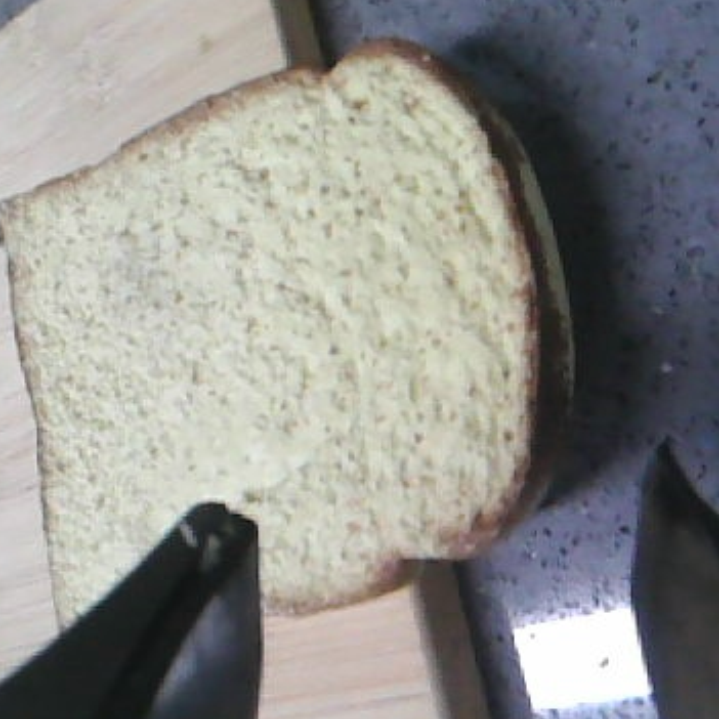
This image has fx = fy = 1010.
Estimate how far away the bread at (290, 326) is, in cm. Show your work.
Physical size ≈ 10.9 cm
Endpoints: (252, 82), (335, 604)
Size in pixels = √((335 − 252)² + (604 − 82)²) = 529 px
Depth = focal length × physical size / size in pixels = 1010 × 10.9 / 529 = 20.8 cm
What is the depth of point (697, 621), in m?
0.091
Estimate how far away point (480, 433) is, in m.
0.183
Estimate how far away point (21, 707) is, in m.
0.074
